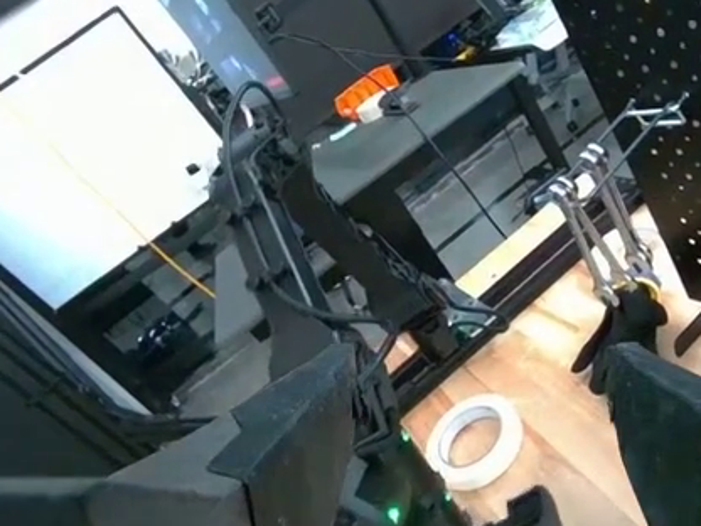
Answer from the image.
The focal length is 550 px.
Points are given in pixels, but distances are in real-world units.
The estimated distance from the spot at pixel (42, 5) to the spot at pixel (100, 181) is 100cm.
The spot at pixel (108, 206) appears at a camera distance of 271cm.
Going straight from the spot at pixel (108, 206) to the spot at pixel (182, 220) covers 32cm.
Straight-line distance, the spot at pixel (423, 472) to the spot at pixel (368, 508): 8cm.
The spot at pixel (182, 220) lies at roughly 280cm from the camera.
The z-distance from the camera to the spot at pixel (423, 472) is 40cm.
Seen from the camera, the spot at pixel (42, 5) lies at a depth of 293cm.
